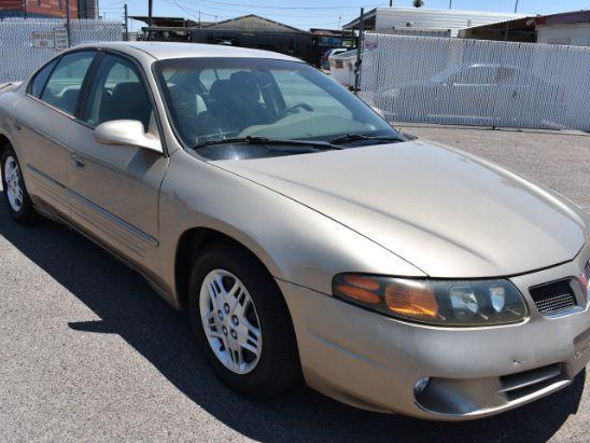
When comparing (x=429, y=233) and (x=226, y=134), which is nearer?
(x=429, y=233)

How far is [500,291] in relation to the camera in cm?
222

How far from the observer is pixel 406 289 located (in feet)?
7.11

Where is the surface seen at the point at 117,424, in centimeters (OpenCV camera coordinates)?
(-77, 87, 256)

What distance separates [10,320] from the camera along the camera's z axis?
3.43 meters

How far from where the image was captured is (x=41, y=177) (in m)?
4.30

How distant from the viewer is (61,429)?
8.22ft

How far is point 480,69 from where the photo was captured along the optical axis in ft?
44.0

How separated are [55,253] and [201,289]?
2094mm

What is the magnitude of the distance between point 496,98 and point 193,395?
12.6m

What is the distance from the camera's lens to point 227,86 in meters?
3.56

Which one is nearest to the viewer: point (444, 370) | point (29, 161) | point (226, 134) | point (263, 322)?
point (444, 370)

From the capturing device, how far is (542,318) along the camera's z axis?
7.40 feet

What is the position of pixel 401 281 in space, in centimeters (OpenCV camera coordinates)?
(39, 22, 218)

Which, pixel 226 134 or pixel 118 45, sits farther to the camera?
pixel 118 45

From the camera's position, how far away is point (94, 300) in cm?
374

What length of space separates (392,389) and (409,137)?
2.11m

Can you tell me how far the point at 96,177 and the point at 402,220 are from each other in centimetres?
199

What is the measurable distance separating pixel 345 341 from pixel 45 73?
366cm

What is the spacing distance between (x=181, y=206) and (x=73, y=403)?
1.03 meters

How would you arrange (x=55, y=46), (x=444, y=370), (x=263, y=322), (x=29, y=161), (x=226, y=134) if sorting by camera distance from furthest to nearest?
(x=55, y=46), (x=29, y=161), (x=226, y=134), (x=263, y=322), (x=444, y=370)

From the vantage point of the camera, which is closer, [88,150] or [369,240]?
[369,240]

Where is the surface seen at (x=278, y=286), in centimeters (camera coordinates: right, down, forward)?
(-7, 27, 244)
